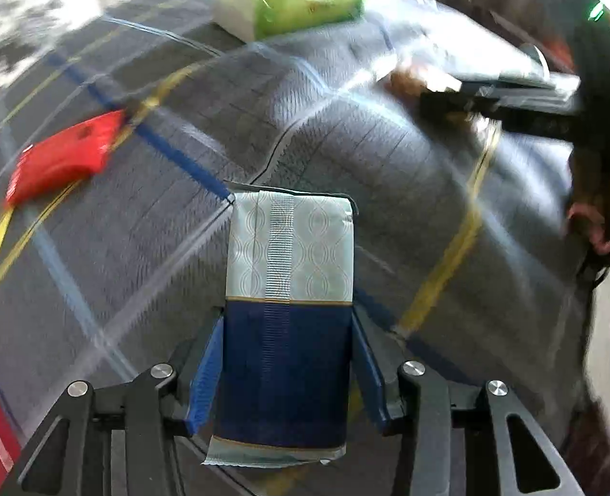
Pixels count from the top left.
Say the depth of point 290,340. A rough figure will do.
103 mm
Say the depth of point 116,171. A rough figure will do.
162 mm
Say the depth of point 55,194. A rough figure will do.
155 mm
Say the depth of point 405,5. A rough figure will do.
283 mm
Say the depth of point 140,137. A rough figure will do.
171 mm
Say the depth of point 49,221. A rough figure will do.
147 mm
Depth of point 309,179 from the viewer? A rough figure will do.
163 mm
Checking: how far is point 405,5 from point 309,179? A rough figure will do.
341 mm
